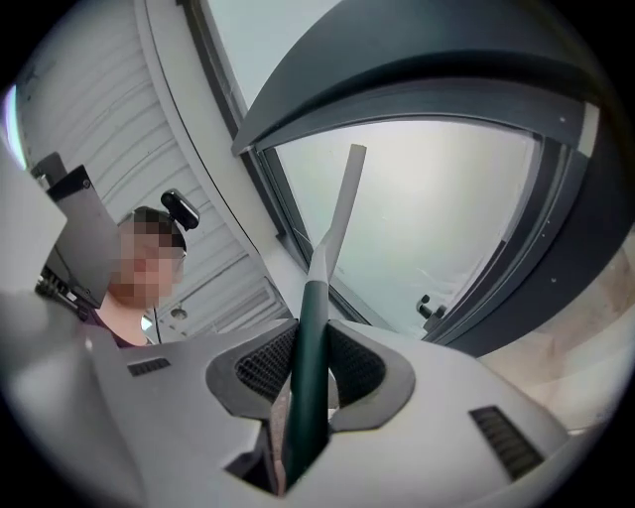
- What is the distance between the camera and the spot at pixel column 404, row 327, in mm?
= 540
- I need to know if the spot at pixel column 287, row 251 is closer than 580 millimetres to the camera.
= No
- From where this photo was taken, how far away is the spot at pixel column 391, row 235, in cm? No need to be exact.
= 36
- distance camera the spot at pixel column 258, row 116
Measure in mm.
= 298
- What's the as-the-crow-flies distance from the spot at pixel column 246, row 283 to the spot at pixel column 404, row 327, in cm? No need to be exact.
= 204
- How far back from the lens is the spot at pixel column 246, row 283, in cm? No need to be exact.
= 204
